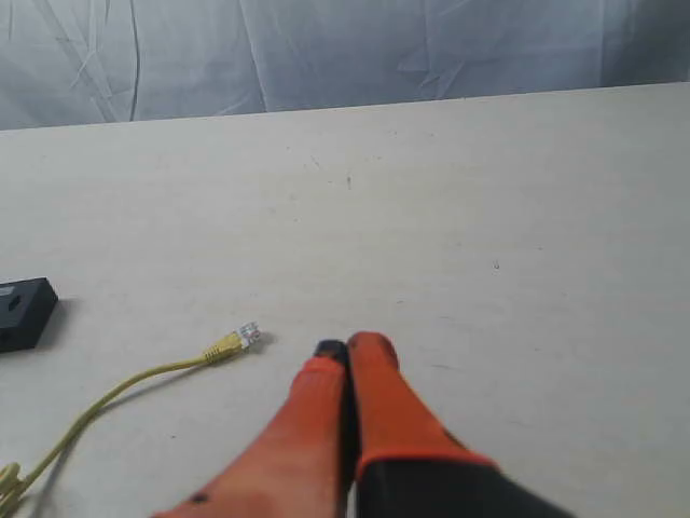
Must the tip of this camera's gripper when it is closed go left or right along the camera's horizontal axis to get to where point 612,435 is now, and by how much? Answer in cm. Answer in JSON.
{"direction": "right", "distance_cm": 13.8}

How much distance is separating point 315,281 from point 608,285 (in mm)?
206

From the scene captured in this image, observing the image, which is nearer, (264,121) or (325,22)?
(264,121)

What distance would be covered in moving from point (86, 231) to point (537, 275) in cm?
39.7

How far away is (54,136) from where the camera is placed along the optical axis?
69.5 cm

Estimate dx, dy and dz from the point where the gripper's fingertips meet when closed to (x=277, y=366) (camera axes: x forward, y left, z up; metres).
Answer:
(0.223, 0.044, -0.049)

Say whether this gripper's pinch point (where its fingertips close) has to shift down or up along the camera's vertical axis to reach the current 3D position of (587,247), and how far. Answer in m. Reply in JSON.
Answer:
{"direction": "up", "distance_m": 0.026}

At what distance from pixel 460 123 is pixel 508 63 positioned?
181 mm

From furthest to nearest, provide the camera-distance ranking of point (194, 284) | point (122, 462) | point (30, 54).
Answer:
point (30, 54) > point (194, 284) > point (122, 462)

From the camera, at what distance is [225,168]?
570 mm

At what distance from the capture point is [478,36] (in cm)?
69.2

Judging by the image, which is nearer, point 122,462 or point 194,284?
point 122,462

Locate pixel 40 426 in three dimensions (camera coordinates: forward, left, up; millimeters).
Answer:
(327, 185, -115)

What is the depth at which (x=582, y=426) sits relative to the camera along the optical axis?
11.21 inches

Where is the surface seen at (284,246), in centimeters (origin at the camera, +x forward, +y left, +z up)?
(44.5, 5.0, -0.8)

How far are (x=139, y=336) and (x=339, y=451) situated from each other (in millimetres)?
339

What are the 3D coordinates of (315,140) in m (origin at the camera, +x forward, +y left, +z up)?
(0.600, 0.032, 0.109)

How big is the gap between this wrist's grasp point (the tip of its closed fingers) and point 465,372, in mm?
219

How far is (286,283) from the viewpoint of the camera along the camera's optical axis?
0.41 meters

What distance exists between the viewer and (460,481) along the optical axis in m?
0.07

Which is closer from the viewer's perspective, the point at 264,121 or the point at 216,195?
the point at 216,195

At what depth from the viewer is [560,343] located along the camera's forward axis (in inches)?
12.99

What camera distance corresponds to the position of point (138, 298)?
413 mm

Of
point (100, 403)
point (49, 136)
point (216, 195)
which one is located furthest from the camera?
point (49, 136)

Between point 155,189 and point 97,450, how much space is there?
0.30 m

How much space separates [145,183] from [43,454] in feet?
1.02

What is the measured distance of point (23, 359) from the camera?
1.228 feet
